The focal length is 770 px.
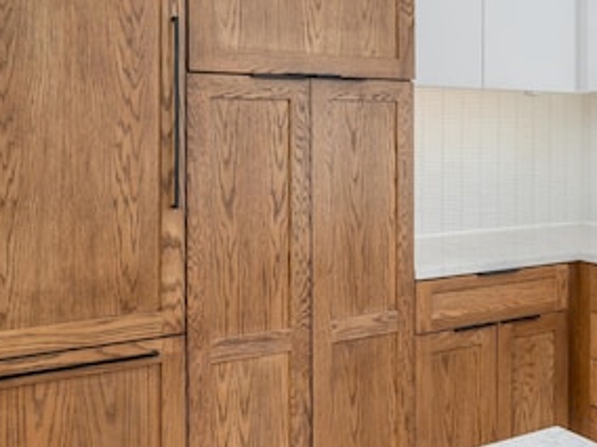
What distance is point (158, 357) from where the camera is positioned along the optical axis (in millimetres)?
2033

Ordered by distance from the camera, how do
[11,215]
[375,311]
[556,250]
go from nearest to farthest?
[11,215] < [375,311] < [556,250]

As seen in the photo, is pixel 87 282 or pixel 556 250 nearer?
pixel 87 282

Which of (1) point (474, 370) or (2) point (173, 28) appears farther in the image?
(1) point (474, 370)

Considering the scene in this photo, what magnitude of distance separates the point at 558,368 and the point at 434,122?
1026 mm

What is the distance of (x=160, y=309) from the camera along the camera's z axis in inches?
80.0

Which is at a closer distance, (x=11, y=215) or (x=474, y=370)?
(x=11, y=215)

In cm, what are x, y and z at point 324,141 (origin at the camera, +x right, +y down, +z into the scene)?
(8, -23, 217)

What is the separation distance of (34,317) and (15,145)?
1.28ft

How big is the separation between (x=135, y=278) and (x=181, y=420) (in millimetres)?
377

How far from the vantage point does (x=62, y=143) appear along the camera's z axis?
1898mm

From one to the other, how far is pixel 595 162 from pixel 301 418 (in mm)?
1795

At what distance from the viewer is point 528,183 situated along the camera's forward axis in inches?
125

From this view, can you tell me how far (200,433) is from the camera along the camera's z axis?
209 cm

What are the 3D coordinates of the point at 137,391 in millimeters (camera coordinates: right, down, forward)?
(-373, 397, 2025)

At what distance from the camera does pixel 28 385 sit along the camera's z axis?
6.32 ft

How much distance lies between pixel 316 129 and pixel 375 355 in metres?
0.68

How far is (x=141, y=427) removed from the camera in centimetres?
204

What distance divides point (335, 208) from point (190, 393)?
1.97ft

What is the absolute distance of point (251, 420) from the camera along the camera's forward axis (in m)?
2.14

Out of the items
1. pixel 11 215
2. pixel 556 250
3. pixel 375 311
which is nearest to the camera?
pixel 11 215

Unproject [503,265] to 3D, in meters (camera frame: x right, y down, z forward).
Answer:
(0.68, 0.14, 2.52)

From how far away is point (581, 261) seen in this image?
2.63 m
